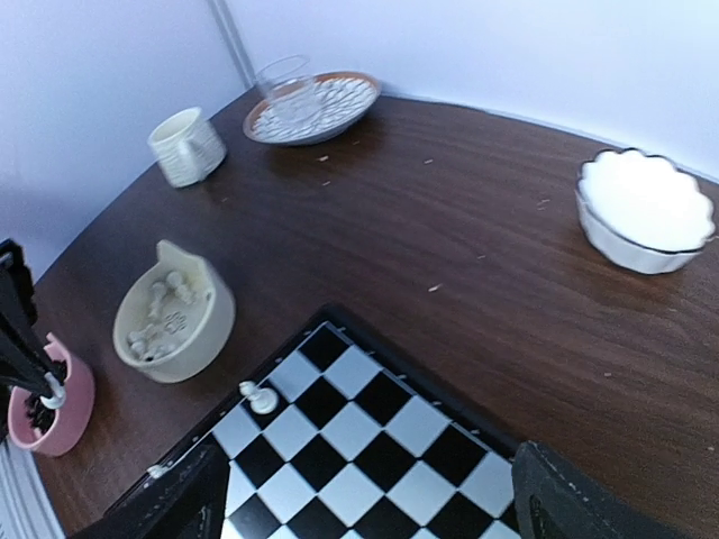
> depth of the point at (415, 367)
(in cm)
27.9 cm
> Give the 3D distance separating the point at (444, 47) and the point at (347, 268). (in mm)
351 mm
